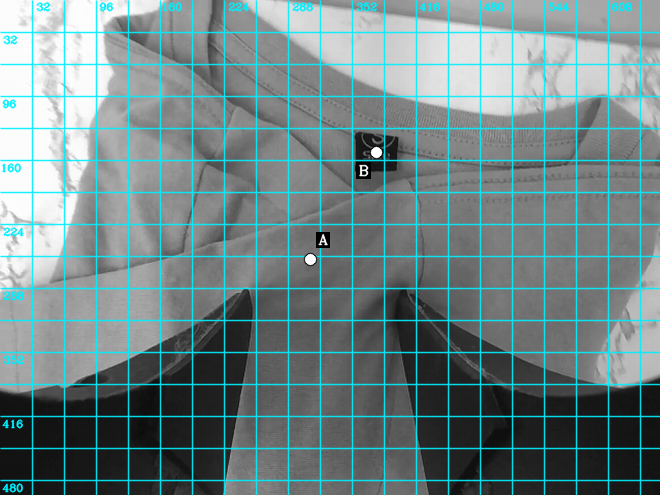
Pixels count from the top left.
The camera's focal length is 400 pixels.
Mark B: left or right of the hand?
Right.

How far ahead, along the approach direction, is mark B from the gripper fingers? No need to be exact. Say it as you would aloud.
Two inches.

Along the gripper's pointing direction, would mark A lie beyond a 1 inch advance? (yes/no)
No.

